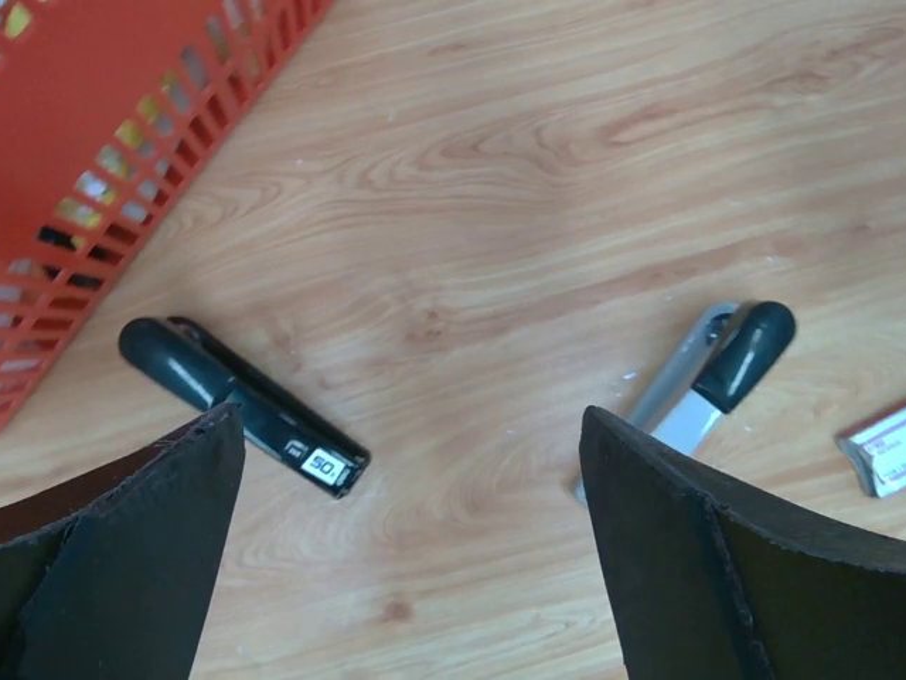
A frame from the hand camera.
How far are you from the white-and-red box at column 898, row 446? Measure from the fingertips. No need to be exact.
Around 36 centimeters
